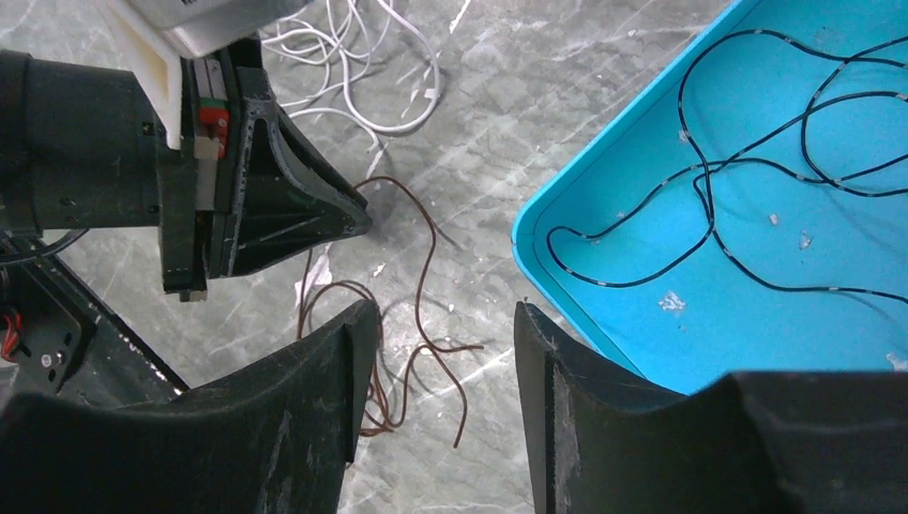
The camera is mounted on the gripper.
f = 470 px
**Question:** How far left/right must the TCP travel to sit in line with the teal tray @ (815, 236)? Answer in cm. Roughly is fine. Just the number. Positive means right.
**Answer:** 16

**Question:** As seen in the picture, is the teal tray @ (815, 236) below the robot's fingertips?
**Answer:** No.

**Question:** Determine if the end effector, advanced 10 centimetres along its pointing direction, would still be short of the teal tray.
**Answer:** No.

